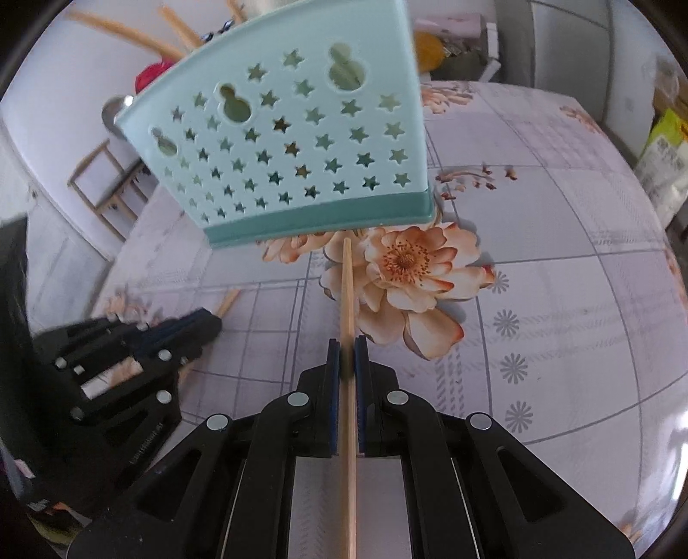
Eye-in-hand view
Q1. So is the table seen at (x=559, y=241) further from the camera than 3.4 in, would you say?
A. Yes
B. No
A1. A

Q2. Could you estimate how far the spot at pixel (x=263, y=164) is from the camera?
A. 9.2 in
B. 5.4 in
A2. B

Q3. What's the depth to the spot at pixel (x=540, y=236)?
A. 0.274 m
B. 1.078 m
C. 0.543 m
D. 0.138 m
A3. D

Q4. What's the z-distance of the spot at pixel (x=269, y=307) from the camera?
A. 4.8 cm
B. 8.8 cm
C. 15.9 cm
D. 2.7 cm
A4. C

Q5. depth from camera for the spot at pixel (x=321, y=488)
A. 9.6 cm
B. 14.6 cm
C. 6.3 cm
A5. A

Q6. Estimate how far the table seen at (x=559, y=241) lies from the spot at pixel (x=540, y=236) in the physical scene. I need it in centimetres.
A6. 1.5 cm

